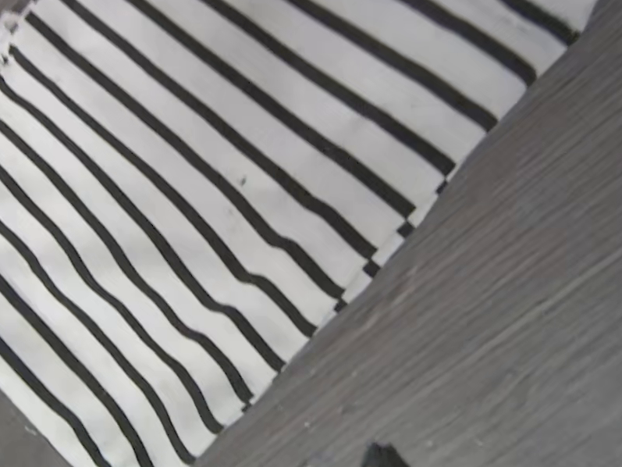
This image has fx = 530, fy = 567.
the point at (x=293, y=217) depth (from camera) (meters) = 0.21
the point at (x=53, y=286) depth value (meters) = 0.24
line length the point at (x=53, y=286) to the point at (x=222, y=114) (meters) = 0.12
d(the point at (x=545, y=200), the point at (x=488, y=358)) (meters) = 0.05
